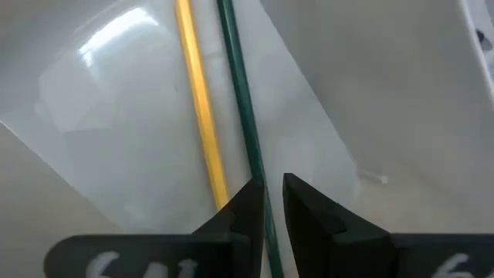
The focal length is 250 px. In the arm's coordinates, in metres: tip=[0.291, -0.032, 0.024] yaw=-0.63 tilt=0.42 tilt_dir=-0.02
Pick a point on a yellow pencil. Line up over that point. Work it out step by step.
Yellow pencil: at (210, 157)
Going straight down, the gripper lands at: (251, 171)
Gap right in the picture ≈ -0.022 m
Gap up in the picture ≈ 0.010 m
Picture right, in the arm's axes = (cos(yaw), sin(yaw)) = (cos(-0.63), sin(-0.63)) = (0.808, -0.589)
Picture up, in the arm's axes = (-sin(yaw), cos(yaw)) = (0.589, 0.808)
Move = gap right × picture right + gap up × picture up = -0.022 × (0.808, -0.589) + 0.010 × (0.589, 0.808) = (-0.012, 0.021) m
Target = tip + move = (0.291, -0.032) + (-0.012, 0.021) = (0.279, -0.011) m
Length of the move = √((-0.012)² + 0.021²) = 0.024 m
Lined up to begin with (within 0.02 m)? 0.024 ≥ 0.02, so no
